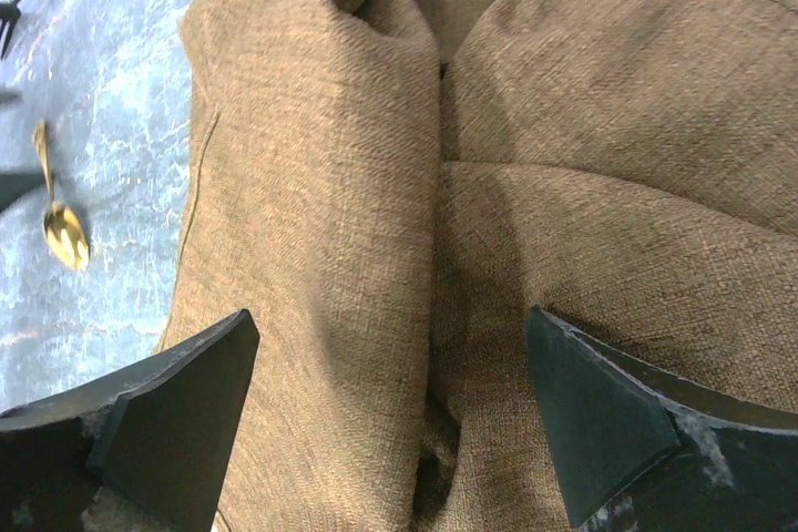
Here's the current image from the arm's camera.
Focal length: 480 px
Input: Determine whether the cloth at (613,177) is within 6 inches of the end-effector fingertips.
Output: Yes
Input: Along the gripper's pointing direction, would the gold spoon at (65,237) lie beyond a 3 inches advance?
Output: Yes
Input: Tell me whether the gold spoon at (65,237) sits left of the fingers.
Output: Yes
